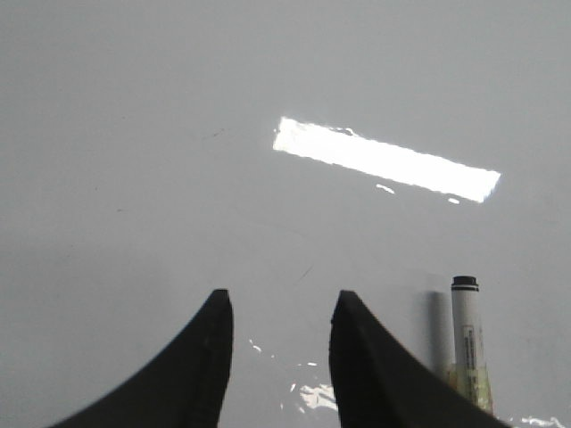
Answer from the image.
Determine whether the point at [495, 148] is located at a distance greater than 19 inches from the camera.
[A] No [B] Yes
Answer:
A
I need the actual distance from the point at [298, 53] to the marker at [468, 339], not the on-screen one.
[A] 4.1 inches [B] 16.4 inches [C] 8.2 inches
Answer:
C
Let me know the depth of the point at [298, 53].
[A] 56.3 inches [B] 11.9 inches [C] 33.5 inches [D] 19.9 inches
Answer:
B
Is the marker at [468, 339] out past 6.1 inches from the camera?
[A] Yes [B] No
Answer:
A
